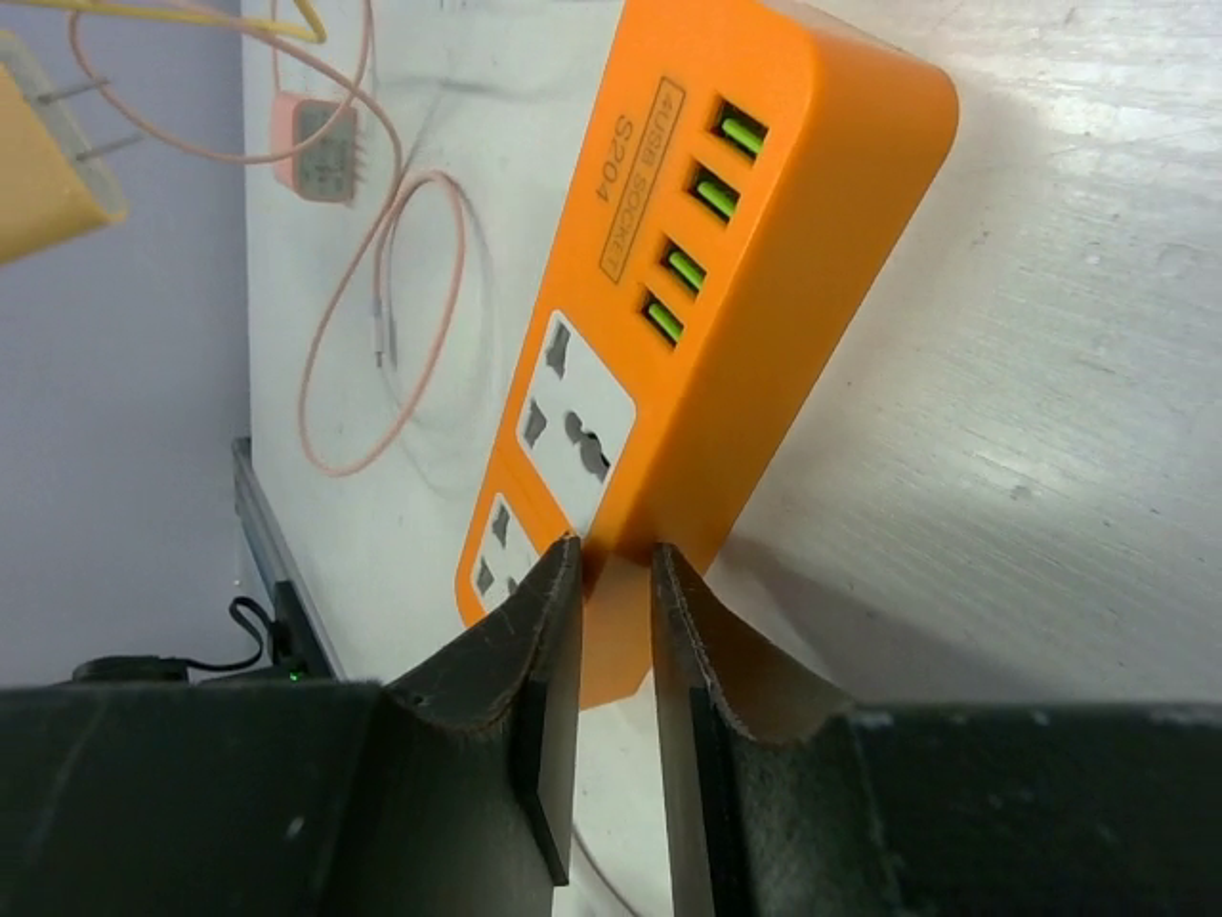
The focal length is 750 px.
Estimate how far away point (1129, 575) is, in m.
0.10
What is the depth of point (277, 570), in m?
0.56
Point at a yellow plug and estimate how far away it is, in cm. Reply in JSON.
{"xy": [62, 191], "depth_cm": 16.2}
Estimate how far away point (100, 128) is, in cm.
51.9
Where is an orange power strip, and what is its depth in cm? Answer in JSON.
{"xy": [766, 148], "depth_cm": 10.0}
